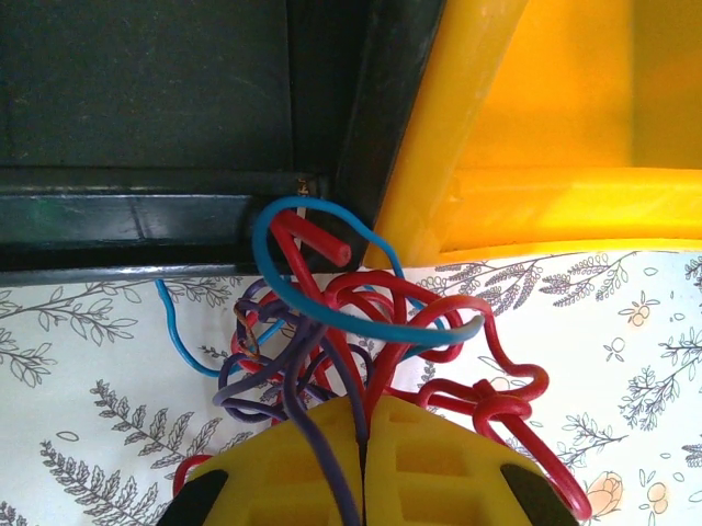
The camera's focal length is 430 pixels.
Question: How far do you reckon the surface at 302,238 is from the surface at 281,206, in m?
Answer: My estimate is 0.007 m.

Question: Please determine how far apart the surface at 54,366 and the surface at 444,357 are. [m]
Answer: About 0.105 m, straight-line.

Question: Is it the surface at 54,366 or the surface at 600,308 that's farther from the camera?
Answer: The surface at 600,308 is further.

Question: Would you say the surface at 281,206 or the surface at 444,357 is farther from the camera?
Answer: The surface at 444,357 is the more distant one.

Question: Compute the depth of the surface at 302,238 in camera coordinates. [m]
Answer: Its depth is about 0.079 m.

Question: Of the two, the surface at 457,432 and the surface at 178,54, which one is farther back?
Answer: The surface at 178,54 is deeper.

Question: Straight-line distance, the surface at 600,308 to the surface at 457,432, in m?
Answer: It comes to 0.110 m.

